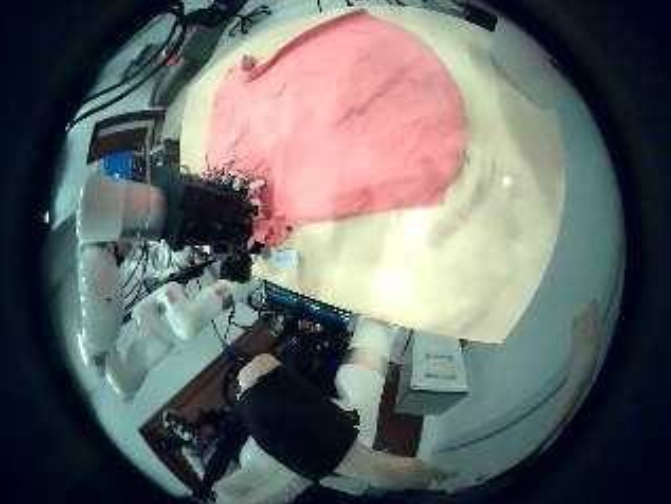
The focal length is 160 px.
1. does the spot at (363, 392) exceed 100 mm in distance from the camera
Yes.
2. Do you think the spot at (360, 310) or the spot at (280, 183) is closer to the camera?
The spot at (280, 183).
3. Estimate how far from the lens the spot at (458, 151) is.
173 mm.
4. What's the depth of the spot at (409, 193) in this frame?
227 mm.
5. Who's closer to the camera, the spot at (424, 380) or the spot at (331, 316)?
The spot at (331, 316).
